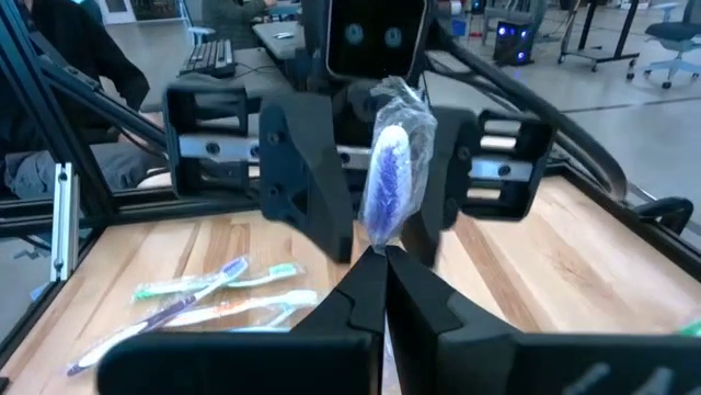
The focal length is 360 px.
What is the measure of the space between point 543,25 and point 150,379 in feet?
20.012

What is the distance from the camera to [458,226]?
49.1 centimetres

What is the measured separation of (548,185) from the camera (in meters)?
0.566

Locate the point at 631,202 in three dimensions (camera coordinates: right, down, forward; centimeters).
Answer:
(38.0, 0.5, 47.5)

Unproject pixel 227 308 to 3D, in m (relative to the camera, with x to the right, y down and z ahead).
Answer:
(-0.131, 0.116, 0.374)

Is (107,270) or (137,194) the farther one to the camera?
(137,194)

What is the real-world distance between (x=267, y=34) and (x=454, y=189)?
1.065 m

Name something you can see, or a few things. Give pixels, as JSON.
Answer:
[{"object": "clear wrapper", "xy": [389, 175]}]

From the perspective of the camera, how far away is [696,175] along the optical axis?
2.232 m

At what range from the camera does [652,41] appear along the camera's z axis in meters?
4.253

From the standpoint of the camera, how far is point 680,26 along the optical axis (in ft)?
10.821

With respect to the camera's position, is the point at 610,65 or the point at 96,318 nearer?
the point at 96,318

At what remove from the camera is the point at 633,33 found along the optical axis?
14.545 ft

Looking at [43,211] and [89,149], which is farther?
[43,211]

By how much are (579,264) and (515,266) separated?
0.250 feet

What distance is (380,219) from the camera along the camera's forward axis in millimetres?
104

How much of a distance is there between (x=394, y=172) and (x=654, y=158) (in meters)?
3.141

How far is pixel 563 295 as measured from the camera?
381 millimetres
